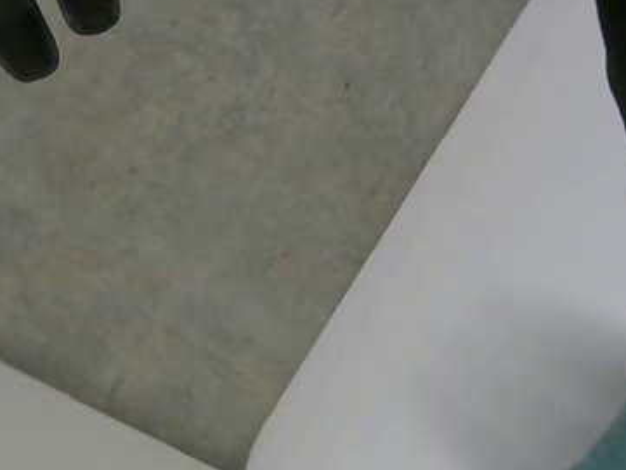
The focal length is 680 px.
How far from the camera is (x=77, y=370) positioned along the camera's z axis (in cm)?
59.3

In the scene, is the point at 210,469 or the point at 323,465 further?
the point at 210,469

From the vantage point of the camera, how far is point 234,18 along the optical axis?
0.569 m

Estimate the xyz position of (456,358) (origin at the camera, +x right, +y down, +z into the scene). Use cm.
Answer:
(8.5, 7.3, 40.6)

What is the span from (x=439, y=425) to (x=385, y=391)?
8.0 centimetres

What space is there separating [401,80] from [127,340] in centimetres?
33.5

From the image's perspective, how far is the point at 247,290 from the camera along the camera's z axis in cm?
61.2

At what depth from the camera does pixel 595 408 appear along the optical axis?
11.46 inches

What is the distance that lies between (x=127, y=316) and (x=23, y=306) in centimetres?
8.8

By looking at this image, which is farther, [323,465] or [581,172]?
[323,465]

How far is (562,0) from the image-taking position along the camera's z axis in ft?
1.806

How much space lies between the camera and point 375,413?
45.6cm

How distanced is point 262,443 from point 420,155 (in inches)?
11.70

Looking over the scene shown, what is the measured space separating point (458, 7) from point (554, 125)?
201 millimetres

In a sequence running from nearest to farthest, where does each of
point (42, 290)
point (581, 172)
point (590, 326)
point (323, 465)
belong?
point (590, 326), point (581, 172), point (323, 465), point (42, 290)

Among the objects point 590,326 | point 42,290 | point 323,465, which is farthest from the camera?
point 42,290

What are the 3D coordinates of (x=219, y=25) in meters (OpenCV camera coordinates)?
(-0.079, -0.177, 0.568)

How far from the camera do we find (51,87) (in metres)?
0.548

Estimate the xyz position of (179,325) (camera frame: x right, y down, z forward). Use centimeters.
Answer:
(-11.9, 8.0, 60.5)

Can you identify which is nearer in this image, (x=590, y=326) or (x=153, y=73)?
(x=590, y=326)

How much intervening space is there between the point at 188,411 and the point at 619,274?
0.418 metres

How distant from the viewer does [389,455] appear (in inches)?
16.28

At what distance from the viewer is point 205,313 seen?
1.993 ft
